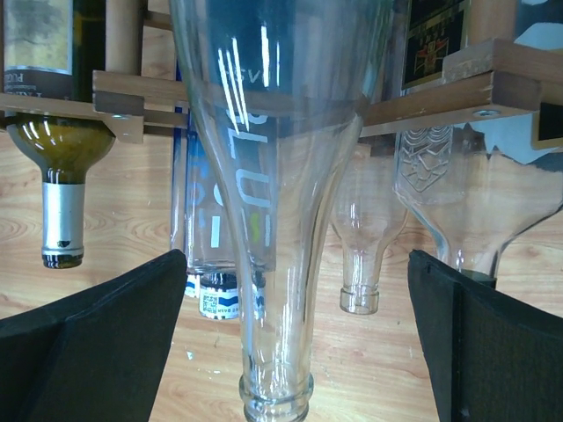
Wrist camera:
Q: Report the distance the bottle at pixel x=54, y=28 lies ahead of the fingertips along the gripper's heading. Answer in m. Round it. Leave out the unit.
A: 0.18
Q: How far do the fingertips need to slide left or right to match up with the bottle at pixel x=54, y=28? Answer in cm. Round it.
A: left: 17
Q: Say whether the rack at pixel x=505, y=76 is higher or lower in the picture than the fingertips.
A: higher
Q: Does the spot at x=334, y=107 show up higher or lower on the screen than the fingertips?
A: higher
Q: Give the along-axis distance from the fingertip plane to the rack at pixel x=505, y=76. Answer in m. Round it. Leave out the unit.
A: 0.01
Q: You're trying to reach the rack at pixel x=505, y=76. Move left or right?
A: right
